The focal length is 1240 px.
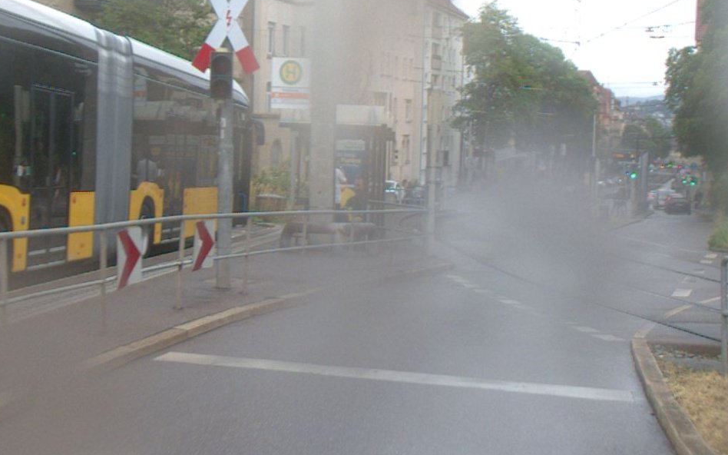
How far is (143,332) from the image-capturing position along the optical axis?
441 inches

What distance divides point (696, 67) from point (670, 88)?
6.29 ft

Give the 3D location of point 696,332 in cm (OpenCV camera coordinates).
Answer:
(391, 117, 1509)

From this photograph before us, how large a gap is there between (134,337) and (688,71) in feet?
226

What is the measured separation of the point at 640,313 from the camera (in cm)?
1634

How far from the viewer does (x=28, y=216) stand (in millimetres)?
13873

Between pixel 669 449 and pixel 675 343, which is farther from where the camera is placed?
pixel 675 343

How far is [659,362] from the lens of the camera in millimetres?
11078

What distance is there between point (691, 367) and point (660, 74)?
221 feet

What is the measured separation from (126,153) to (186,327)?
256 inches

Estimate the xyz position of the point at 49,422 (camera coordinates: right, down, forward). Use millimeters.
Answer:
(-1938, 1148, 7575)

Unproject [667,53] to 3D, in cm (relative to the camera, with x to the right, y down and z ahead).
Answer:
(1844, -1013, 7706)

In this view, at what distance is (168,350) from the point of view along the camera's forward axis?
10.8 m

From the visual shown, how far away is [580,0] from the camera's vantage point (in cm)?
3642

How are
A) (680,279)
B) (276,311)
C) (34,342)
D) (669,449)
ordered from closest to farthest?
(669,449) < (34,342) < (276,311) < (680,279)

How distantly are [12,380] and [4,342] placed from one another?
165cm

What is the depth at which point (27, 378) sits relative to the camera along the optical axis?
838cm

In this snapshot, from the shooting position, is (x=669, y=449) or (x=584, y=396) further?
(x=584, y=396)

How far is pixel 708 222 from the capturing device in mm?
36885

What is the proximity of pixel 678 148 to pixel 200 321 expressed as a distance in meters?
69.0

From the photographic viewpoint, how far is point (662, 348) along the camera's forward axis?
1278 centimetres

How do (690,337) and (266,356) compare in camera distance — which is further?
(690,337)

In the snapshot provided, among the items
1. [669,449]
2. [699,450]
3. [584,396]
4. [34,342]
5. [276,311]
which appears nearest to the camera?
[699,450]
